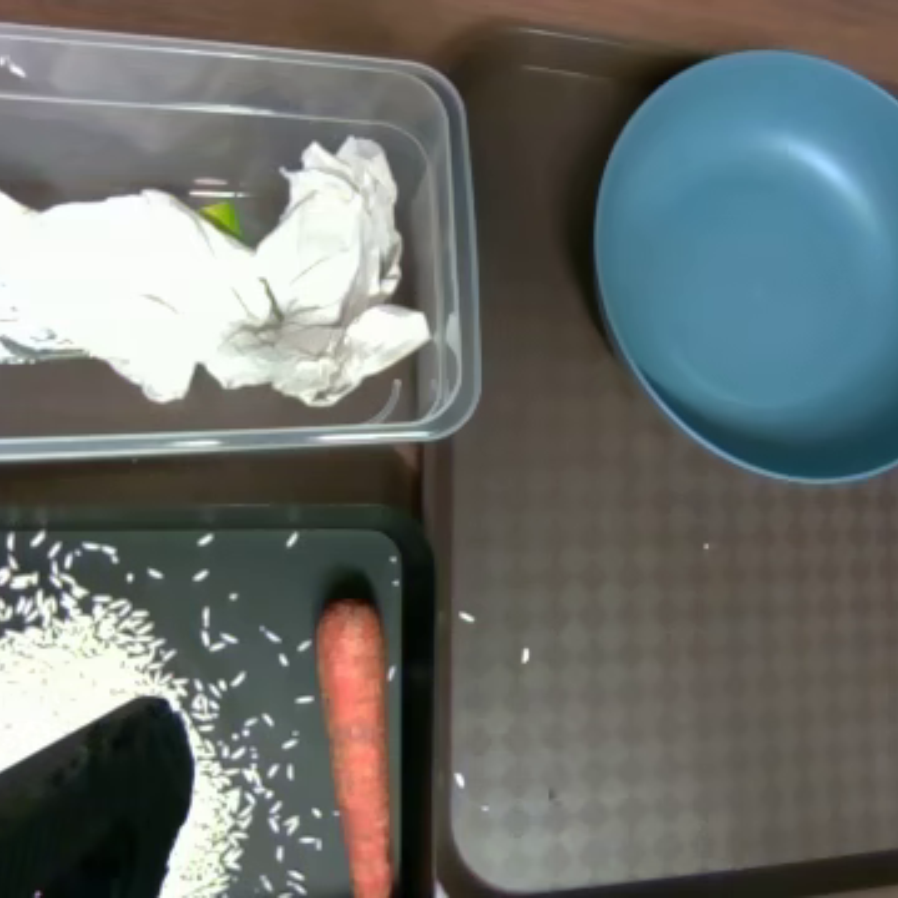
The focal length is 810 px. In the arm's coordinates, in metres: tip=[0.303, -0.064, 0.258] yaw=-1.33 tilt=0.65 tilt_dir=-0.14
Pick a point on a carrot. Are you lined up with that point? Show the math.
Carrot: pixel (345, 632)
Spot straight below the gripper: (377, 610)
Offset right in the image ≈ -0.014 m
Offset up in the image ≈ -0.007 m
Image right, in the arm's axes = (cos(yaw), sin(yaw)) = (cos(-1.33), sin(-1.33)) = (0.238, -0.971)
Image up, in the arm's axes = (-sin(yaw), cos(yaw)) = (0.971, 0.238)
Move = offset right × image right + offset up × image up = -0.014 × (0.238, -0.971) + (-0.007) × (0.971, 0.238) = (-0.010, 0.012) m
Goal = tip + move = (0.303, -0.064) + (-0.010, 0.012) = (0.293, -0.052) m
Distance to move = √((-0.010)² + 0.012²) = 0.016 m
Lined up (within 0.02 m)? 0.016 < 0.02, so yes
